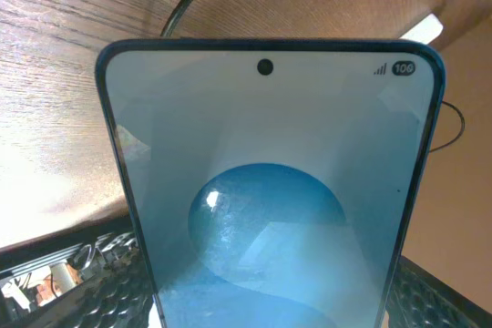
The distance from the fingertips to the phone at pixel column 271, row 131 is 48 millimeters.
